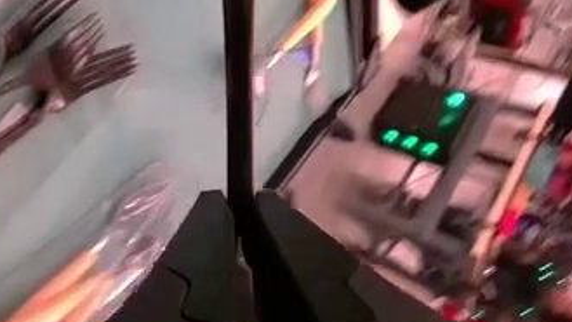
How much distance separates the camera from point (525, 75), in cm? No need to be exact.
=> 403 cm from the camera.
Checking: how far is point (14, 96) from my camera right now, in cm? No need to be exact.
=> Estimated at 32 cm.
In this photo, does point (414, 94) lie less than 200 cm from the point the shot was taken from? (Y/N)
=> N
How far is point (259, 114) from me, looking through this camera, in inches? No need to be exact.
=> Roughly 24 in from the viewpoint.
